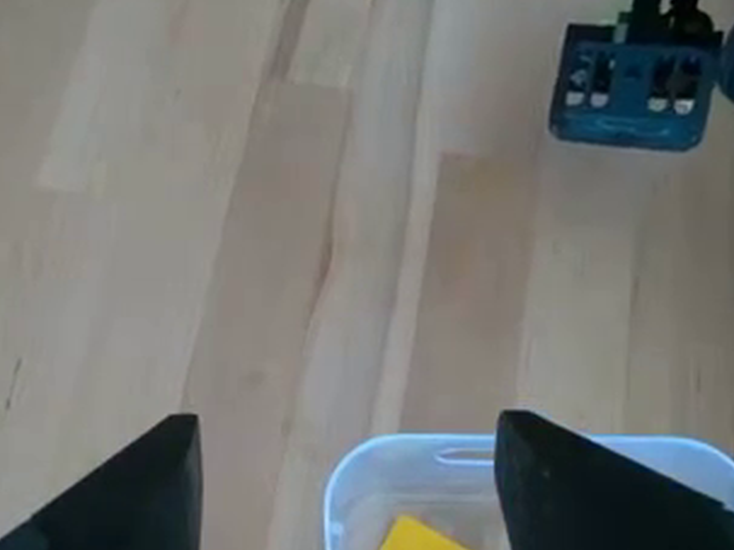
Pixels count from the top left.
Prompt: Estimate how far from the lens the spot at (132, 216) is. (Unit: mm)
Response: Estimated at 362 mm.

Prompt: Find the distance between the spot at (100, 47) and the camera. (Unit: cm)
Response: Somewhere near 39.6 cm.

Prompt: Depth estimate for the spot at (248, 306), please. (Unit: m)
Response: 0.351 m.

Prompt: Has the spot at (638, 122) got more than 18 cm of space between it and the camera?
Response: yes

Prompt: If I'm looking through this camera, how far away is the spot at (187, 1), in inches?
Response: Maybe 16.2 in.

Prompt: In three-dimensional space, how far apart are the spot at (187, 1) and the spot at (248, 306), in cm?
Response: It's about 17.3 cm.

